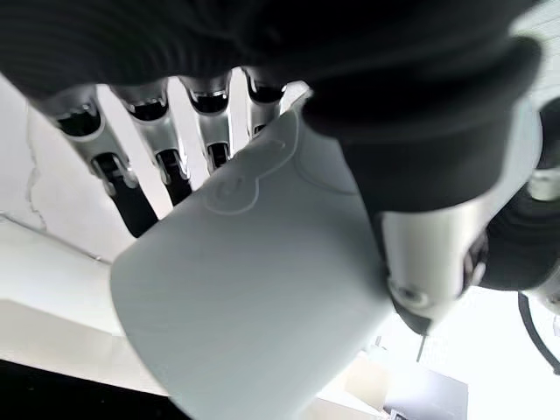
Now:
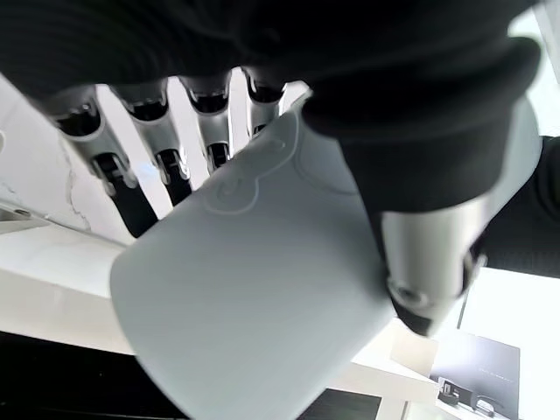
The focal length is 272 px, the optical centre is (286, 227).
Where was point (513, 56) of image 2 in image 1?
on the gripper
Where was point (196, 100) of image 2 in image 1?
on the gripper
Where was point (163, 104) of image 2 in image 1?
on the gripper
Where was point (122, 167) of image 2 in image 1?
on the gripper
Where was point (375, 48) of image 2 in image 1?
on the gripper
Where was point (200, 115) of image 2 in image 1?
on the gripper
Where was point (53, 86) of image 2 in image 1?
on the gripper
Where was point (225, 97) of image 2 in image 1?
on the gripper
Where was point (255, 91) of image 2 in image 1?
on the gripper
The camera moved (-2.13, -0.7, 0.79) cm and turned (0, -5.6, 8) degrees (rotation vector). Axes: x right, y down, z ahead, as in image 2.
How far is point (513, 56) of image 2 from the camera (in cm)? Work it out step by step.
Same point in image 1: it moves with the camera, so can't triangulate
Estimated depth ≈ 4.7 cm
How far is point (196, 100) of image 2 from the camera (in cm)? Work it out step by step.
Same point in image 1: it moves with the camera, so can't triangulate
Estimated depth ≈ 14.2 cm
